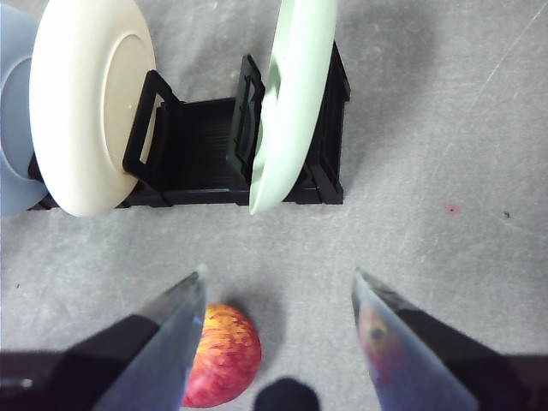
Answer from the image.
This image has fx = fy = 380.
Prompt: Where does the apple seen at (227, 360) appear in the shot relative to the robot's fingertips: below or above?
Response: below

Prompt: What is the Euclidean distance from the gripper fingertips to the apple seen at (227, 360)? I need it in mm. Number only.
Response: 152

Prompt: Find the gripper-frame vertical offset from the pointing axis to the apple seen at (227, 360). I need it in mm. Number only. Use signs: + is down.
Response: 118

